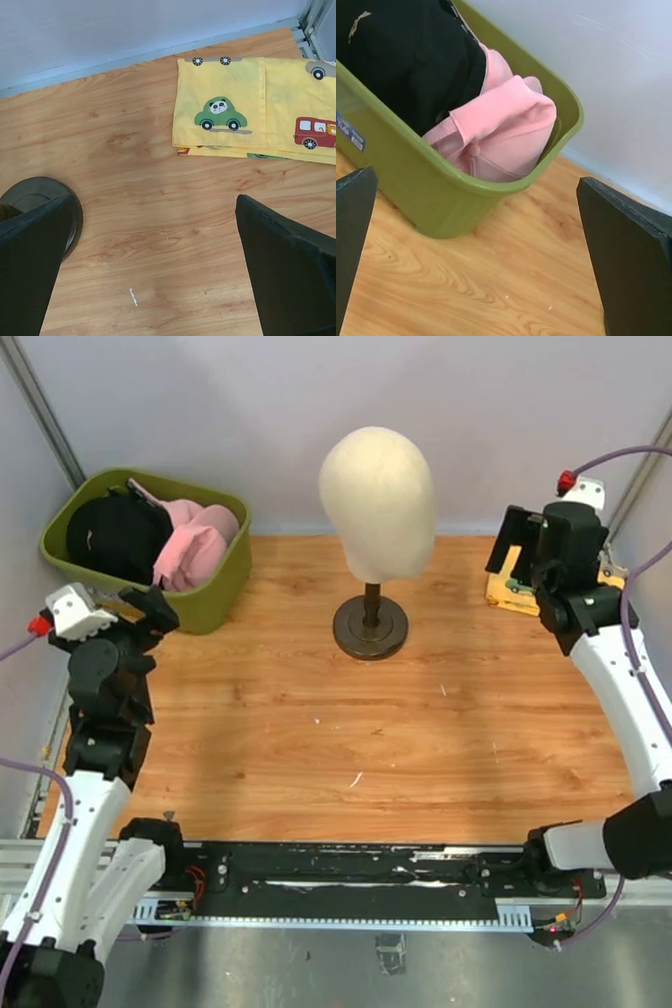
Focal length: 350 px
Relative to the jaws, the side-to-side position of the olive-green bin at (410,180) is 0.076 metres to the left.
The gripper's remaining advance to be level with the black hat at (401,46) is 0.212 metres.
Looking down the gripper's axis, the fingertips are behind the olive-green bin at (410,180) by 0.129 metres.
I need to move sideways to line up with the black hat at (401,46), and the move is 0.080 metres to the left.
